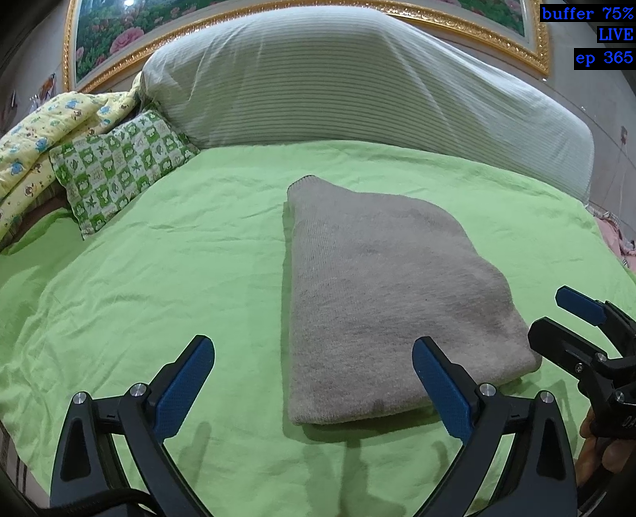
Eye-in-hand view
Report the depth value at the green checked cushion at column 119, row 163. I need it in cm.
41.8 centimeters.

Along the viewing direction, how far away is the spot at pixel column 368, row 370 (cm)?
15.3 centimeters.

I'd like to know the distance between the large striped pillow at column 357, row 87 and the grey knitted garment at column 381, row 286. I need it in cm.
47.7 centimeters.

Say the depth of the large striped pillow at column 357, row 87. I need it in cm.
43.6 centimeters.

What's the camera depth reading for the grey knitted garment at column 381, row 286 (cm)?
19.8 centimeters.

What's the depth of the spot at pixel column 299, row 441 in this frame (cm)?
15.4 centimeters.

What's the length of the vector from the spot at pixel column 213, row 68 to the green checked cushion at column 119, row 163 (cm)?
33.6 centimeters.

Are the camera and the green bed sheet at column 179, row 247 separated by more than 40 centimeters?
No.

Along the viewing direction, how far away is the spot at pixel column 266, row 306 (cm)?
25.5 centimeters.

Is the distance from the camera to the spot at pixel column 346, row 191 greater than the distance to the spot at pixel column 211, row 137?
No.

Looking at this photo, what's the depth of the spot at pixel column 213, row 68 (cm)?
44.1 centimeters.

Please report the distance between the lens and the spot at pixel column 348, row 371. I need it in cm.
15.3 centimeters.

